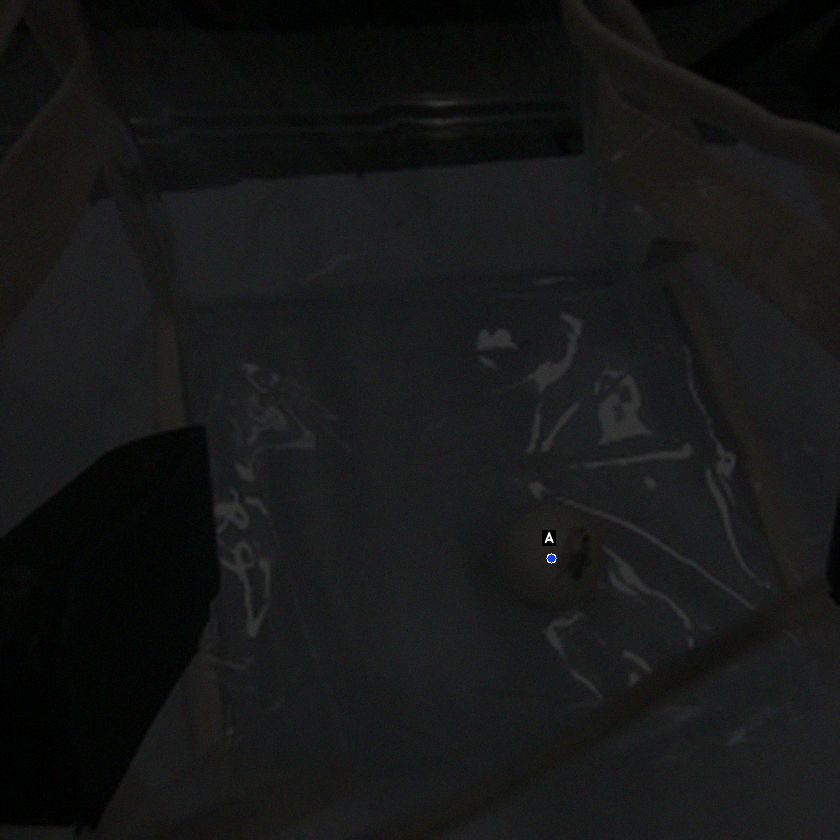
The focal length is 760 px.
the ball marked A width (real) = 1.7 in
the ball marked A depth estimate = 12.2 in
